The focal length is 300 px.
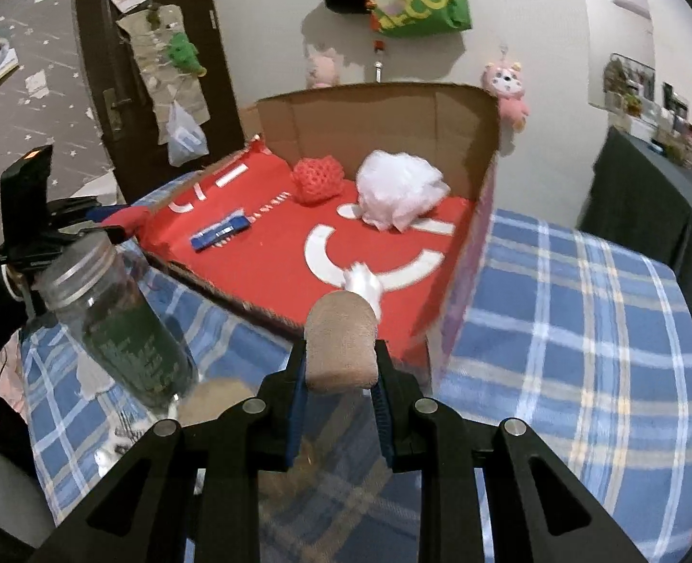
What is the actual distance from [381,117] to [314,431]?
34.0cm

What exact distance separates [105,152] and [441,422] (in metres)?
1.464

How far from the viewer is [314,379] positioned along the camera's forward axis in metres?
0.093

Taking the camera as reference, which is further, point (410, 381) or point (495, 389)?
point (495, 389)

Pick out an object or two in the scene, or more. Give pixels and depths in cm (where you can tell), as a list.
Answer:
- glass jar (114, 322)
- blue plaid cloth (555, 328): 18.6 cm

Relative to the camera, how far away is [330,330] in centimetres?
10.8

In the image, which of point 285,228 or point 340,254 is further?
point 285,228

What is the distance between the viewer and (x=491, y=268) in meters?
0.246

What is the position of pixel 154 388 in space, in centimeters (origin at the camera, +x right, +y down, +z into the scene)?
(-12.7, 7.2, 15.9)

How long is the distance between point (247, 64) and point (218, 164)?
4.491 feet

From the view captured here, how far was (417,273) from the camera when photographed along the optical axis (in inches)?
9.88

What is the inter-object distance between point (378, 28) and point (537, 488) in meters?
1.140

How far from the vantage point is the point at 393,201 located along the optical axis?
0.275 m

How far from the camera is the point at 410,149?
0.334 meters

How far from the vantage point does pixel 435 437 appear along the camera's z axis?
0.205 ft

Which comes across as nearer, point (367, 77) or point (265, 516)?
point (265, 516)

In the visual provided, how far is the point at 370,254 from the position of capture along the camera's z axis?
0.910 ft

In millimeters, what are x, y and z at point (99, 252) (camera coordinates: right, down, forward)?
(-130, -14, 115)
